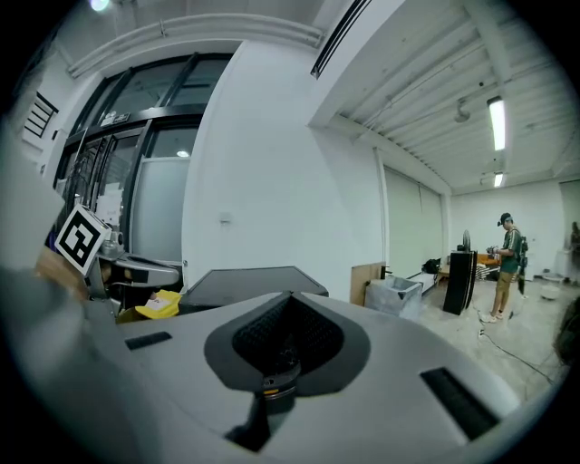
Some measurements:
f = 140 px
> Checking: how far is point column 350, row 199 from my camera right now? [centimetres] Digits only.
157.0
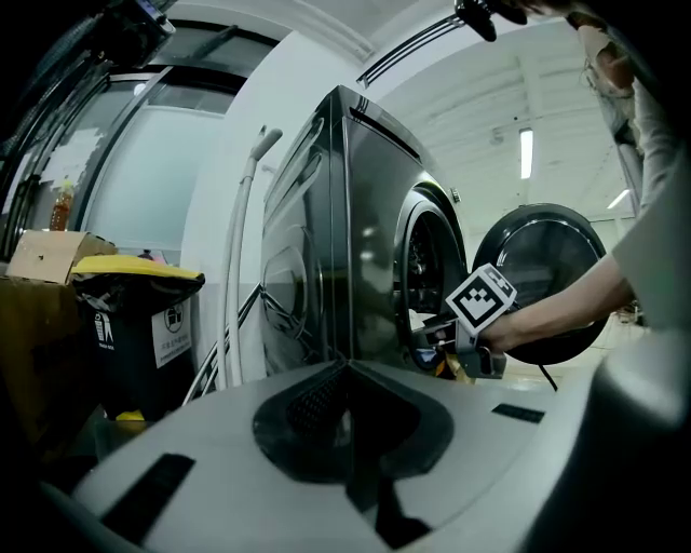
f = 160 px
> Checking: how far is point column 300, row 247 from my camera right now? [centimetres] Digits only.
25.4
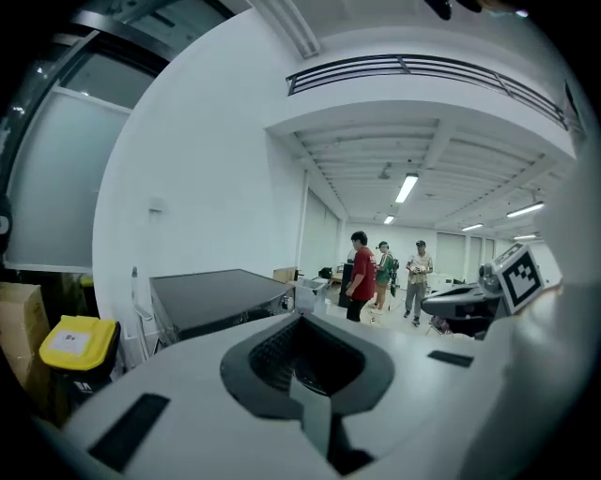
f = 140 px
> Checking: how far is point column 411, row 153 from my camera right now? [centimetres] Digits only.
160.5
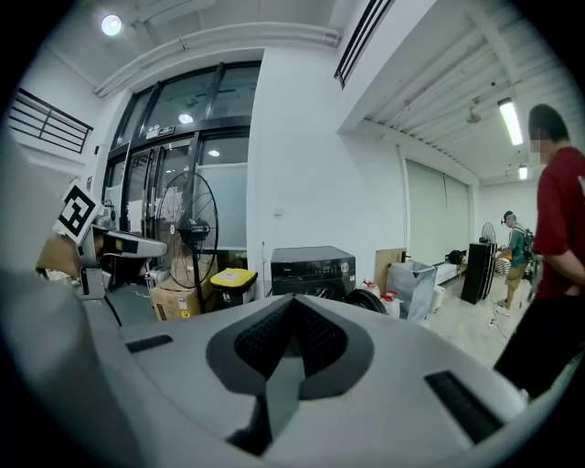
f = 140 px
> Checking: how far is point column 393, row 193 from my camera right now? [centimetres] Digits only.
184.3
